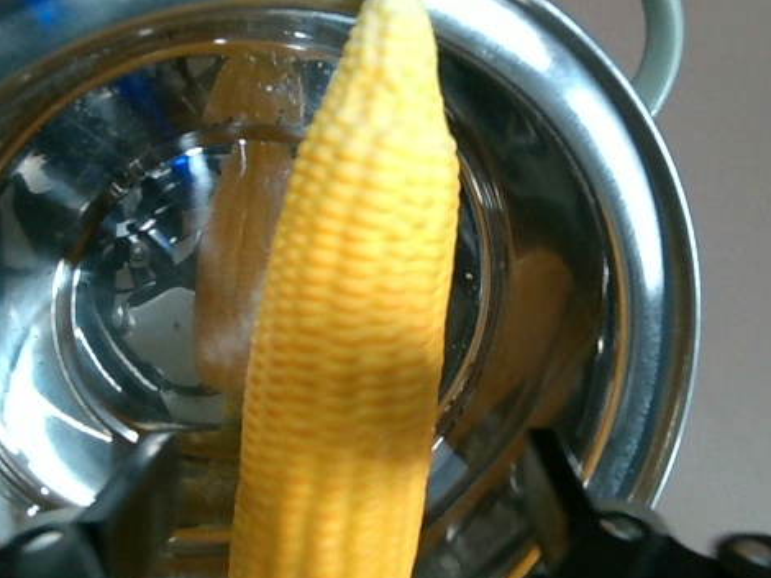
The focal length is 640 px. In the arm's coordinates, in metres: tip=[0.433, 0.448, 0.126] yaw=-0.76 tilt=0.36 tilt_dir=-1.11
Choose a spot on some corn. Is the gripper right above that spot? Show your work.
Corn: at (346, 355)
Spot straight below the gripper: (354, 442)
Error right in the image ≈ -0.004 m
Error up in the image ≈ 0.029 m
Image right, in the arm's axes = (cos(yaw), sin(yaw)) = (cos(-0.76), sin(-0.76)) = (0.725, -0.689)
Image up, in the arm's axes = (-sin(yaw), cos(yaw)) = (0.689, 0.725)
Move = error right × image right + error up × image up = -0.004 × (0.725, -0.689) + 0.029 × (0.689, 0.725) = (0.017, 0.024) m
Target = tip + move = (0.433, 0.448) + (0.017, 0.024) = (0.450, 0.472) m
Distance to move = √(0.017² + 0.024²) = 0.029 m
Lined up (within 0.02 m)? 0.029 ≥ 0.02, so no
